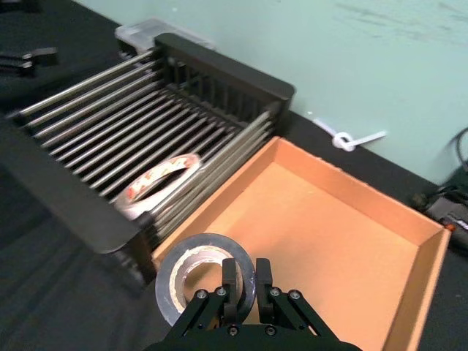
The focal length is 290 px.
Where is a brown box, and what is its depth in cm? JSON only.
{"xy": [363, 256], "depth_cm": 29.2}
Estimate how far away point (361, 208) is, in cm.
32.4
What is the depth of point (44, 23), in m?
0.601
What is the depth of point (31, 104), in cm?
42.3
